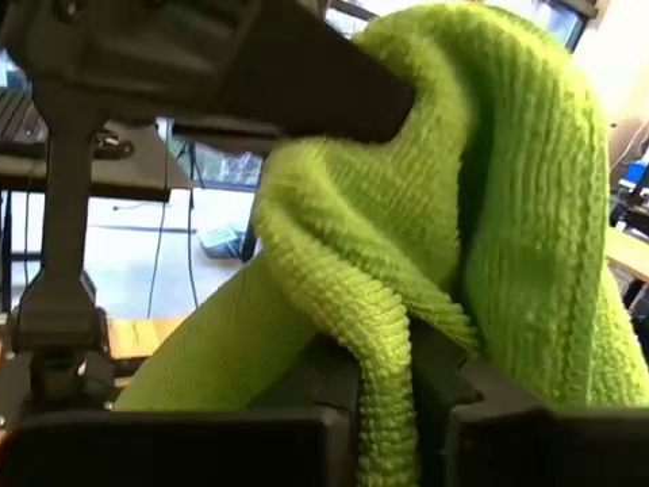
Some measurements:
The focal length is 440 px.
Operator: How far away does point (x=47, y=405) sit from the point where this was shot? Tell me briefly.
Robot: 49.9 centimetres.
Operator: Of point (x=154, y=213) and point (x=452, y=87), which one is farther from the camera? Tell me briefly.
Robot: Point (x=154, y=213) is farther.
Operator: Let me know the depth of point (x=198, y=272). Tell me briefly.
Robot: About 254.5 centimetres from the camera.
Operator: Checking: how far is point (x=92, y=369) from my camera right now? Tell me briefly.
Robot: The depth is 53.9 centimetres.
